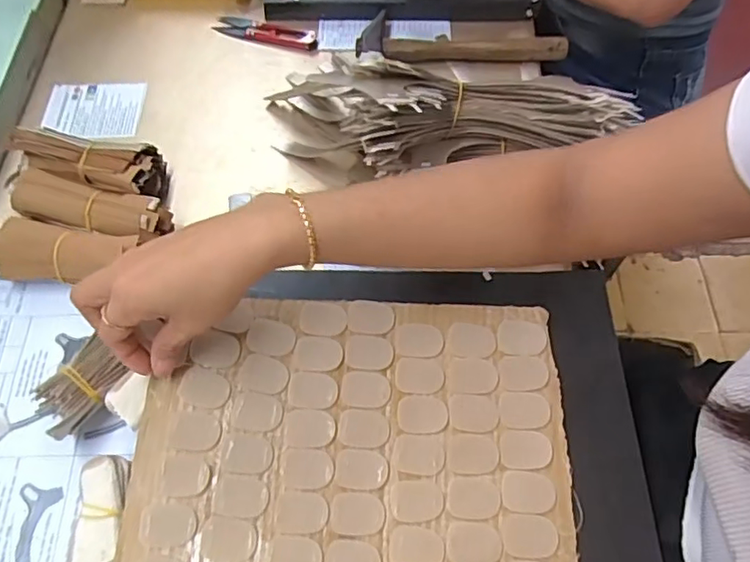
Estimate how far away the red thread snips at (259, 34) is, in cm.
61.9
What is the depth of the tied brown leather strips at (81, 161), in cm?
50.6
